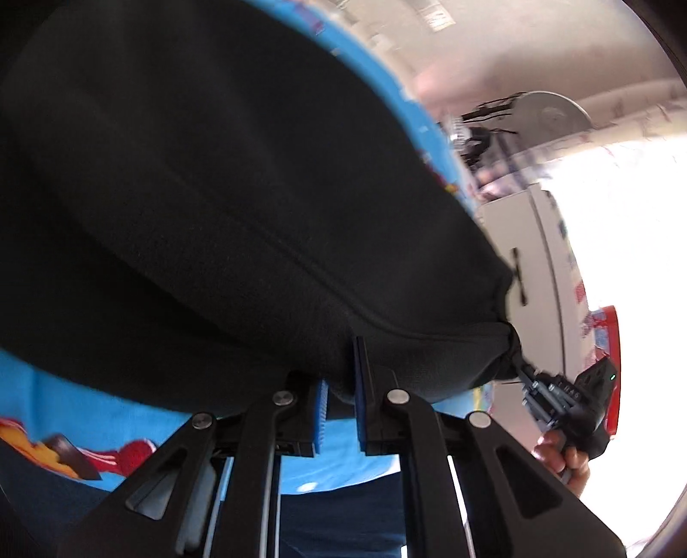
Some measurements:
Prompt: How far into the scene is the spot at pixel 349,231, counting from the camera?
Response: roughly 6.7 in

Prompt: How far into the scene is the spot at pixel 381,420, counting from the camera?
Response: roughly 2.8 in

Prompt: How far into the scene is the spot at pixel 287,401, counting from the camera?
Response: roughly 2.9 in

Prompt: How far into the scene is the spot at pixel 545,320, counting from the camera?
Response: roughly 14.7 in

